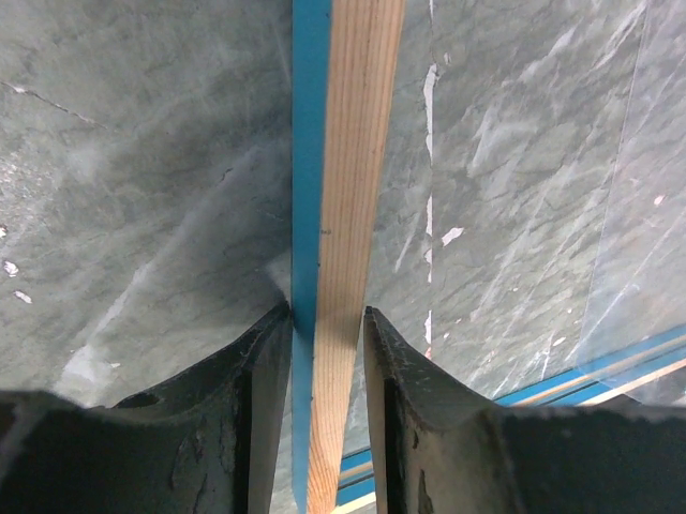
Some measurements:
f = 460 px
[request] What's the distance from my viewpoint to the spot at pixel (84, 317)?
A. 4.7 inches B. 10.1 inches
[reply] A.
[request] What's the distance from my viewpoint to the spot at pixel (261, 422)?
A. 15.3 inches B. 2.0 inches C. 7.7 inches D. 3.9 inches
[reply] D.
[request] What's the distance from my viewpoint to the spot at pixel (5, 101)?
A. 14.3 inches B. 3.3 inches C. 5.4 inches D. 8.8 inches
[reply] B.
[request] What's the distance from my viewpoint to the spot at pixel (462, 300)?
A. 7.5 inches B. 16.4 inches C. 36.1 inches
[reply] A.
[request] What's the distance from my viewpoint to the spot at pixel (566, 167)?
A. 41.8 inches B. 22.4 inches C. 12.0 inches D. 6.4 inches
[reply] D.
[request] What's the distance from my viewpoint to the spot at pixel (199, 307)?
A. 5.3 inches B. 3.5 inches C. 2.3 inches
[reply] A.
